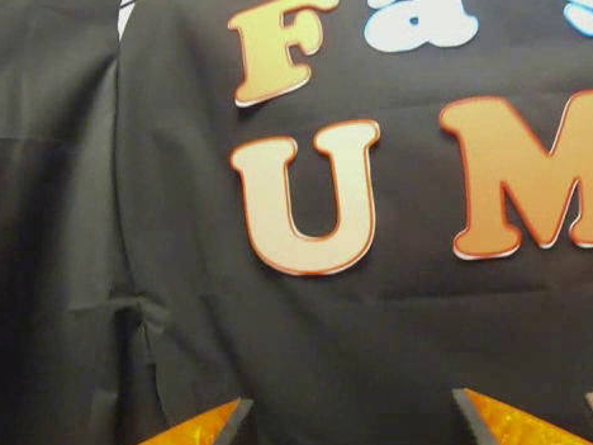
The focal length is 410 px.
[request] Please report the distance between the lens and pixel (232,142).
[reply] 88.4 cm
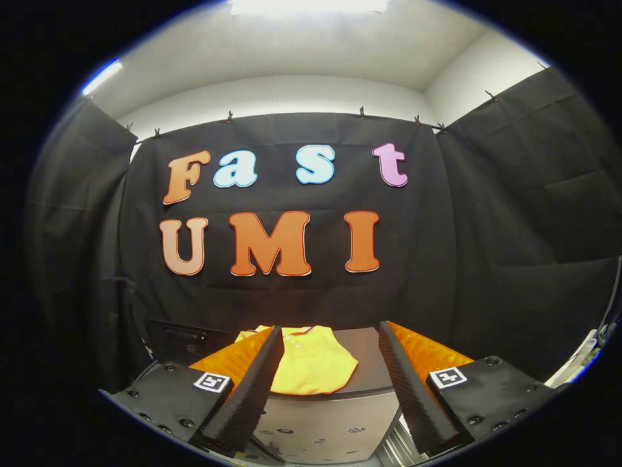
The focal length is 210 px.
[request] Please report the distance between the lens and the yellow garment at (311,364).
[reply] 39.6 cm
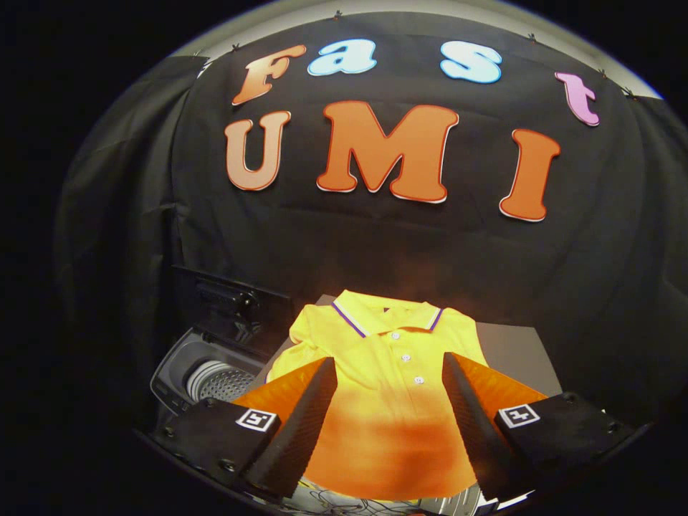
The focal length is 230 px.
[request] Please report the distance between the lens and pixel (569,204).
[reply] 44.3 cm
